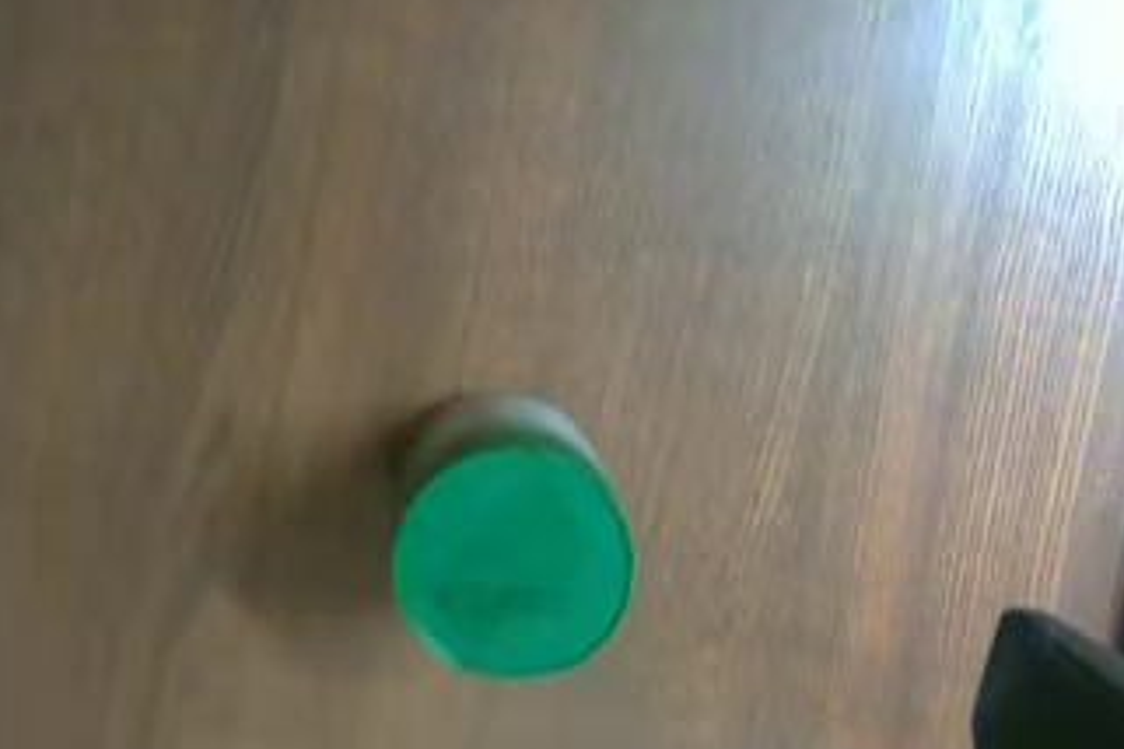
Query: What does the green cap at <512, 558> measure across, in cm? Format: JSON
Result: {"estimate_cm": 6.4}
Query: Report the depth value at the green cap at <512, 558>. Give it in cm. Format: JSON
Result: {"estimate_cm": 30.8}
